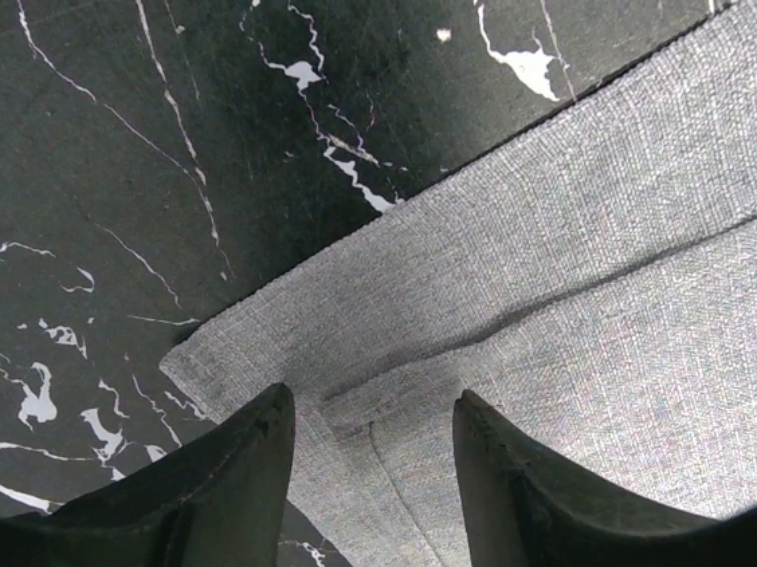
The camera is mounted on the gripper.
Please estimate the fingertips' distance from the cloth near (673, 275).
~0.079 m.

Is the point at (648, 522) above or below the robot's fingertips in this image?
Below.

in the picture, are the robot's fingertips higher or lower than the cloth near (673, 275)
Lower.

